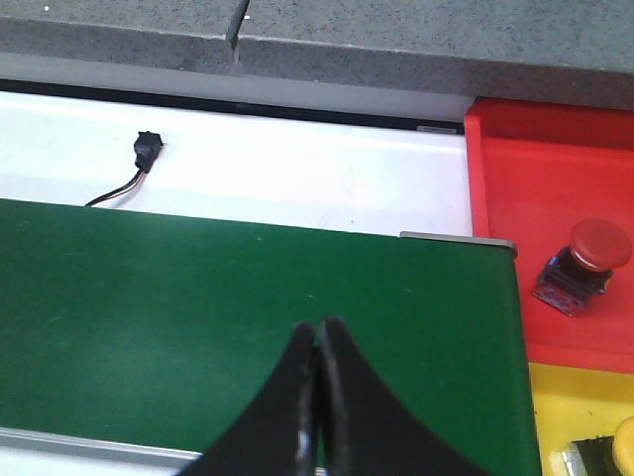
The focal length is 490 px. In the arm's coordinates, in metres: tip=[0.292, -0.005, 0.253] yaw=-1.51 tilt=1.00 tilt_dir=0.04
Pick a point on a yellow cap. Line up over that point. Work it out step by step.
Yellow cap: pixel (624, 436)
Going straight down, the gripper lands: below the picture
Error right in the picture ≈ 0.161 m
Error up in the picture ≈ 0.020 m
Picture right, in the arm's axes = (cos(yaw), sin(yaw)) = (cos(-1.51), sin(-1.51)) = (0.061, -0.998)
Picture up, in the arm's axes = (-sin(yaw), cos(yaw)) = (0.998, 0.061)
Move = error right × picture right + error up × picture up = 0.161 × (0.061, -0.998) + 0.020 × (0.998, 0.061) = (0.030, -0.159) m
Target = tip + move = (0.292, -0.005) + (0.030, -0.159) = (0.322, -0.164) m
Length of the move = √(0.030² + (-0.159)²) = 0.162 m
Lined up already (within 0.02 m)? 0.162 ≥ 0.02, so no
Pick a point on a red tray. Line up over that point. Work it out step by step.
Red tray: pixel (551, 168)
Going straight down, the gripper lands: below the picture
Error right in the picture ≈ 0.222 m
Error up in the picture ≈ 0.275 m
Picture right, in the arm's axes = (cos(yaw), sin(yaw)) = (cos(-1.51), sin(-1.51)) = (0.061, -0.998)
Picture up, in the arm's axes = (-sin(yaw), cos(yaw)) = (0.998, 0.061)
Move = error right × picture right + error up × picture up = 0.222 × (0.061, -0.998) + 0.275 × (0.998, 0.061) = (0.288, -0.205) m
Target = tip + move = (0.292, -0.005) + (0.288, -0.205) = (0.580, -0.210) m
Length of the move = √(0.288² + (-0.205)²) = 0.354 m
Lined up already (within 0.02 m)? 0.354 ≥ 0.02, so no
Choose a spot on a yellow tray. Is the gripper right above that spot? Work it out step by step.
Yellow tray: pixel (581, 404)
Going straight down, the gripper lands: below the picture
Error right in the picture ≈ 0.183 m
Error up in the picture ≈ 0.060 m
Picture right, in the arm's axes = (cos(yaw), sin(yaw)) = (cos(-1.51), sin(-1.51)) = (0.061, -0.998)
Picture up, in the arm's axes = (-sin(yaw), cos(yaw)) = (0.998, 0.061)
Move = error right × picture right + error up × picture up = 0.183 × (0.061, -0.998) + 0.060 × (0.998, 0.061) = (0.071, -0.179) m
Target = tip + move = (0.292, -0.005) + (0.071, -0.179) = (0.363, -0.184) m
Length of the move = √(0.071² + (-0.179)²) = 0.193 m
Lined up (within 0.02 m)? 0.193 ≥ 0.02, so no
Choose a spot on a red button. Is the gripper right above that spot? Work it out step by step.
Red button: pixel (599, 245)
Going straight down, the gripper lands: below the picture
Error right in the picture ≈ 0.187 m
Error up in the picture ≈ 0.138 m
Picture right, in the arm's axes = (cos(yaw), sin(yaw)) = (cos(-1.51), sin(-1.51)) = (0.061, -0.998)
Picture up, in the arm's axes = (-sin(yaw), cos(yaw)) = (0.998, 0.061)
Move = error right × picture right + error up × picture up = 0.187 × (0.061, -0.998) + 0.138 × (0.998, 0.061) = (0.149, -0.178) m
Target = tip + move = (0.292, -0.005) + (0.149, -0.178) = (0.441, -0.183) m
Length of the move = √(0.149² + (-0.178)²) = 0.232 m
Lined up (within 0.02 m)? 0.232 ≥ 0.02, so no
